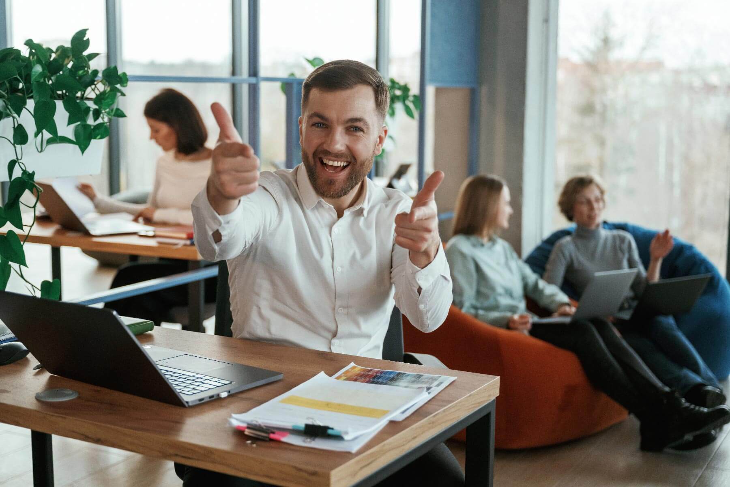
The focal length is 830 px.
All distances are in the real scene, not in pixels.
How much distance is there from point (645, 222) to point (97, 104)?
3763mm

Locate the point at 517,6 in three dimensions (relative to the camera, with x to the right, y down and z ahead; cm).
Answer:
(92, -143, 501)

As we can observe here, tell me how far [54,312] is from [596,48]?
4422mm

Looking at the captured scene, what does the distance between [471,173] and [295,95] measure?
5.32ft

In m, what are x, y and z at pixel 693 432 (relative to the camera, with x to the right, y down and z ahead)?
(1.20, 0.69, 3.01)

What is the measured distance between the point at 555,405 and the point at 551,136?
249 centimetres

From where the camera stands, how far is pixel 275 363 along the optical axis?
62.4 inches

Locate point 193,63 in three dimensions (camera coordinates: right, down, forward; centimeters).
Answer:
(-119, -124, 571)

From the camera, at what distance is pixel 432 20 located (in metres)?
4.69

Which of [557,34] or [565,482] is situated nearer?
[565,482]

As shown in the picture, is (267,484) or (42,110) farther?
(42,110)

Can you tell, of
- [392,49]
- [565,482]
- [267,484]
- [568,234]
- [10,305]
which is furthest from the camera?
[392,49]

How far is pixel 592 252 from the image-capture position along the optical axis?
13.4ft

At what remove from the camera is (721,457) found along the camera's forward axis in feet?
10.2

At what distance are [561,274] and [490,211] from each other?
26.8 inches

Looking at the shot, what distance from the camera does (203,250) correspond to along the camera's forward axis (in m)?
1.70

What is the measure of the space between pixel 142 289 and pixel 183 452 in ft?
4.98

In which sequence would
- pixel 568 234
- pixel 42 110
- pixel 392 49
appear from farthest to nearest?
1. pixel 392 49
2. pixel 568 234
3. pixel 42 110

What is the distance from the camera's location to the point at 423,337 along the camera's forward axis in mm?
3381

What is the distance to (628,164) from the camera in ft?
16.8

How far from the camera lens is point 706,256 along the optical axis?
15.8 feet

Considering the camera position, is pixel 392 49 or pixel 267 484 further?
pixel 392 49

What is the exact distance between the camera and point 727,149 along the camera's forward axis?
186 inches
